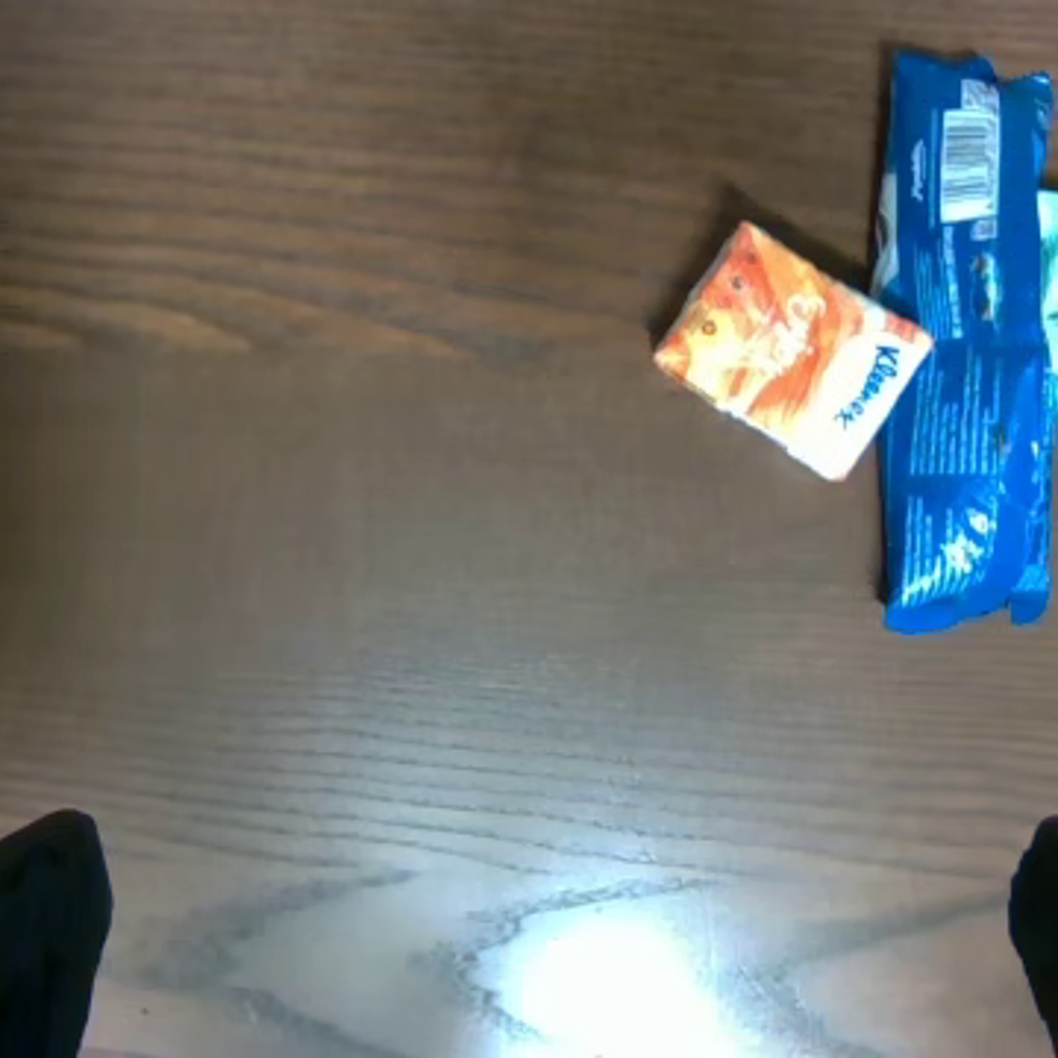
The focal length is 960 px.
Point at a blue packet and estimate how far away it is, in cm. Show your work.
Pixel: (968, 439)
Endpoints: (963, 63), (963, 618)
Apparent size = 618 - 63 = 555 px
Actual size ≈ 18.0 cm
Distance from the camera = focal length * actual size / apparent size = 960 * 18.0 / 555 = 31.1 cm
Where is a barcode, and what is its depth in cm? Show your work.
Pixel: (968, 133)
Endpoints: (969, 113), (969, 218)
Apparent size = 218 - 113 = 105 px
Actual size ≈ 3.4 cm
Distance from the camera = focal length * actual size / apparent size = 960 * 3.4 / 105 = 31.1 cm
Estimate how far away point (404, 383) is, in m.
0.330
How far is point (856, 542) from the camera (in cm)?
32.9
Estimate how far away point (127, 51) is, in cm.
32.8
